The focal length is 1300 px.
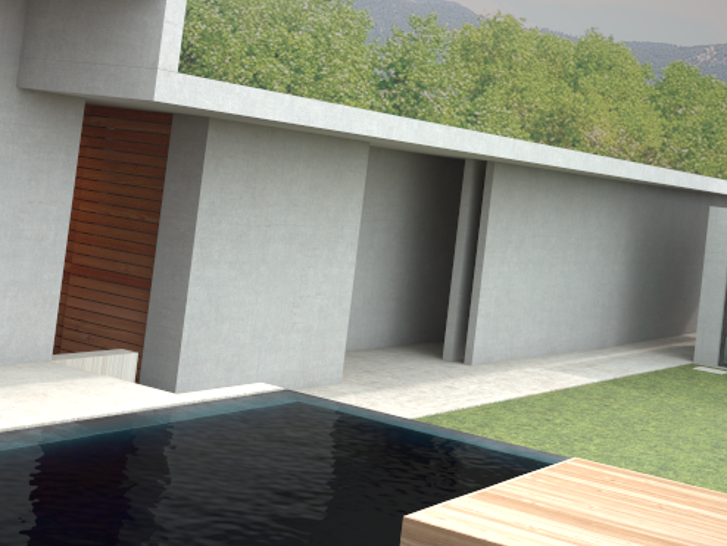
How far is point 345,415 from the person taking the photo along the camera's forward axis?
11.0 m

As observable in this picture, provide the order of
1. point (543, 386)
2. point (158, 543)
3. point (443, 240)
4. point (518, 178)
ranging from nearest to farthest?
1. point (158, 543)
2. point (543, 386)
3. point (518, 178)
4. point (443, 240)

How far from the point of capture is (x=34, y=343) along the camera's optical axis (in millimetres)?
11378

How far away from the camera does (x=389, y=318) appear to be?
66.1ft

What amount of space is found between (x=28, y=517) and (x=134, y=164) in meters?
7.84

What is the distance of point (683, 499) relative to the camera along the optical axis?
27.7ft

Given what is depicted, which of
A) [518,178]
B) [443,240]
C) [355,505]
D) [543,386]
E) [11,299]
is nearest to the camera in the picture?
[355,505]

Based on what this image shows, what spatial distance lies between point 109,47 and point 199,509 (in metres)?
4.16

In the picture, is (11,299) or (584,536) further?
(11,299)

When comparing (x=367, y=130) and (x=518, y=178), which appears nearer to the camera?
(x=367, y=130)

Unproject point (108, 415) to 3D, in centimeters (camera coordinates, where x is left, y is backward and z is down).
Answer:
(189, -977, 105)

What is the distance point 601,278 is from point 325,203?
969 centimetres

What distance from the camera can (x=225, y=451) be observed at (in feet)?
30.0

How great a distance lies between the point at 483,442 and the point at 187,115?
472cm

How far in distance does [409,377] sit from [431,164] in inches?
177

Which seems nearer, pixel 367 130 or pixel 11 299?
pixel 11 299

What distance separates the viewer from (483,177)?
1971 centimetres

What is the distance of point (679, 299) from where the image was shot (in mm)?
27969

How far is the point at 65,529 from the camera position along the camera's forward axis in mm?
6906

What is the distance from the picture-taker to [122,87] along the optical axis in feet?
33.1

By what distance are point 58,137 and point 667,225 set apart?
58.4 ft

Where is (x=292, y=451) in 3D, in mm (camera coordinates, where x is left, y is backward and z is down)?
(511, -9421, 1240)

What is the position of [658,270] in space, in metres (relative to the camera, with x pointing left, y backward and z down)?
(-5.85, -26.52, -0.10)
